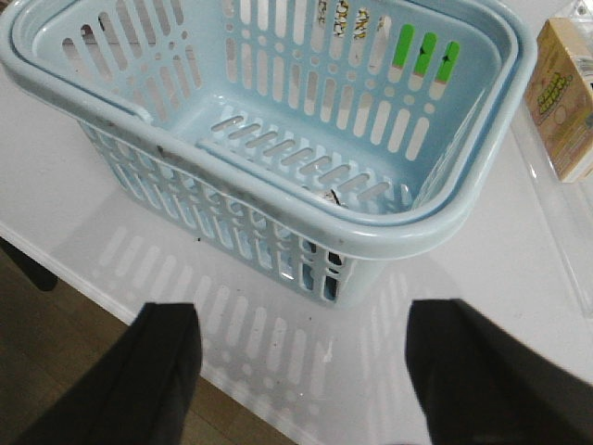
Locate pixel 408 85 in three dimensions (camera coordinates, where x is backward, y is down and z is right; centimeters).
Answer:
(-38.9, -10.7, 9.7)

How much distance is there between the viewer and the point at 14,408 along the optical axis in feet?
3.452

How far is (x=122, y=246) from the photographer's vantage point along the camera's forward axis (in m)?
0.416

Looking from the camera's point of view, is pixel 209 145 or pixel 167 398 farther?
pixel 209 145

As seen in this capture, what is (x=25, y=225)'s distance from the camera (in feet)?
1.392

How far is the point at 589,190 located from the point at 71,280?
0.506m

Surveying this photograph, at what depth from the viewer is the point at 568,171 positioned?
0.455 m

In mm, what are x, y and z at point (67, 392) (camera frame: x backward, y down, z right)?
(-79, 31, -39)

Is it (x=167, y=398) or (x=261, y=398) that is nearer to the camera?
(x=167, y=398)

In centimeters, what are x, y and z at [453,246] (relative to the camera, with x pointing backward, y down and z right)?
(-42.9, 3.2, 15.0)

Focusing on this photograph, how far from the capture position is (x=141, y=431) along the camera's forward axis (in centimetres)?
7.1

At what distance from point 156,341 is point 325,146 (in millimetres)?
403

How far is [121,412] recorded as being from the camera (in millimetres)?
75

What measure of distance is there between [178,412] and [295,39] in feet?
1.271

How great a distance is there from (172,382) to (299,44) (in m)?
0.384

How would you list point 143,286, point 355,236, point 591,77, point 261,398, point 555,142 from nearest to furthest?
point 355,236
point 261,398
point 143,286
point 591,77
point 555,142

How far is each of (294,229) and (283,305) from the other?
17.2cm

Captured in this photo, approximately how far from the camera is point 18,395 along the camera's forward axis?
42.05 inches

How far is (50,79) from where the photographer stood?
0.268 metres

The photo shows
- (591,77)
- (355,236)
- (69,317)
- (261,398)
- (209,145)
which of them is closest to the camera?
(355,236)

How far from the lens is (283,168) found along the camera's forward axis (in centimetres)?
46.4

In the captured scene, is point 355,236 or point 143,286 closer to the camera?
point 355,236

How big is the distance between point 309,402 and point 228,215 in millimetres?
155
